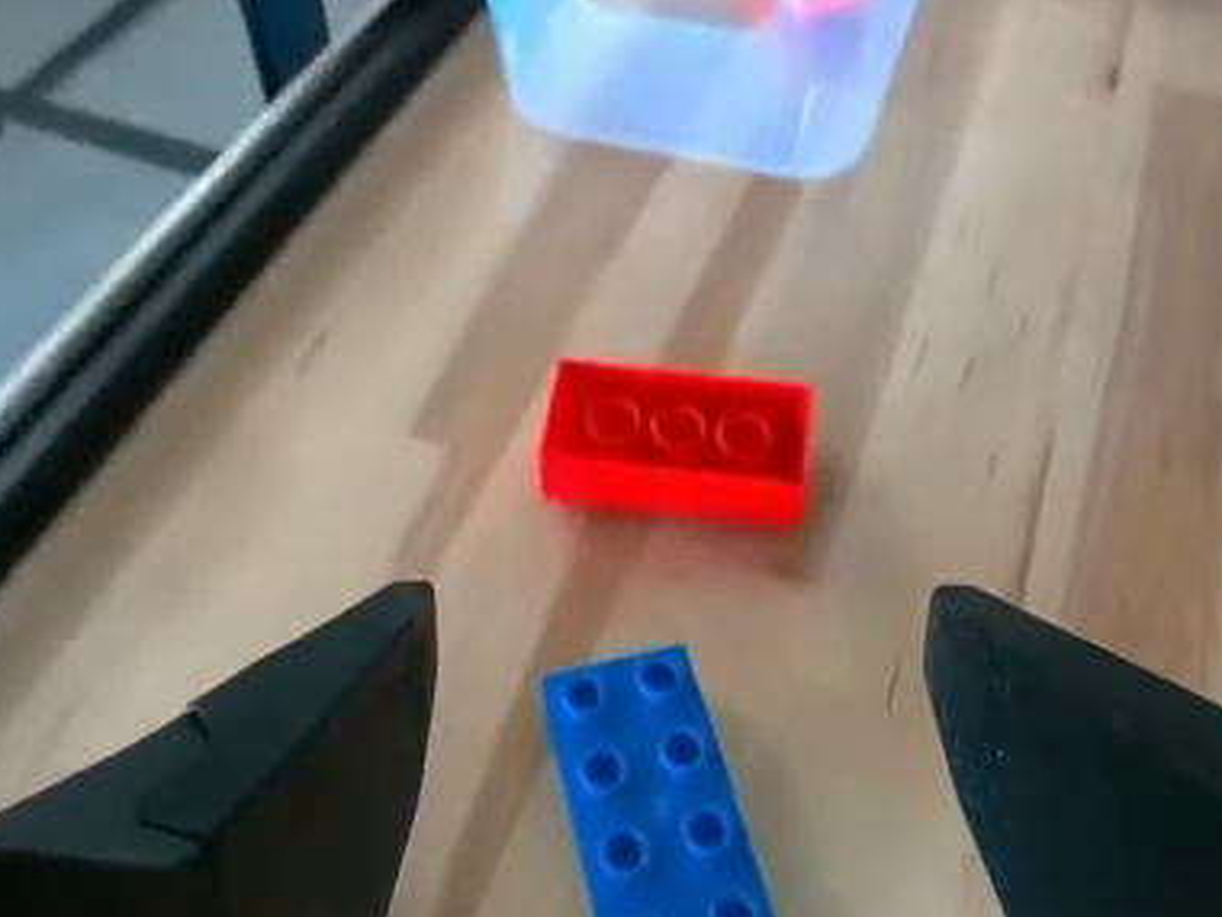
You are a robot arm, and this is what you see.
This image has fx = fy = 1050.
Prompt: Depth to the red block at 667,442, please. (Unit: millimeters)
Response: 249 mm.

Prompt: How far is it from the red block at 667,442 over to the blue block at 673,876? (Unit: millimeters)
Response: 99 mm.

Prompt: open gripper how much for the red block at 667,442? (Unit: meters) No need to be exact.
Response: 0.04 m.

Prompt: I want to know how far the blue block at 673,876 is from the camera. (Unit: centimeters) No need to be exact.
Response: 19 cm.

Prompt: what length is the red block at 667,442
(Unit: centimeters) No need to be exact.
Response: 6 cm.

